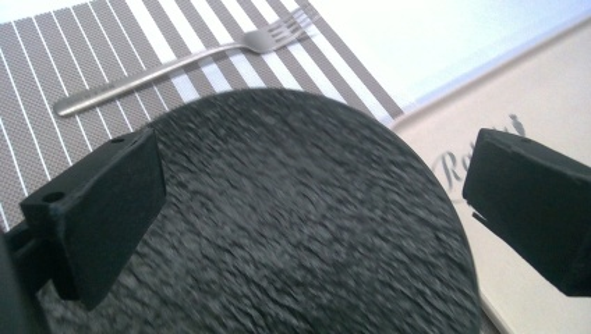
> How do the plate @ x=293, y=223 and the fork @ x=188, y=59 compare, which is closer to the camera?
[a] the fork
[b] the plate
[b] the plate
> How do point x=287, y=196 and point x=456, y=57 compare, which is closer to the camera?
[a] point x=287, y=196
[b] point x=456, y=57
[a] point x=287, y=196
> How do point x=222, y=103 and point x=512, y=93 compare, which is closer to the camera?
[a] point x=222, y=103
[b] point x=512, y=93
[a] point x=222, y=103
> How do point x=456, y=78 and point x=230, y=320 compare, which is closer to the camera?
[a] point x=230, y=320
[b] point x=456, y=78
[a] point x=230, y=320
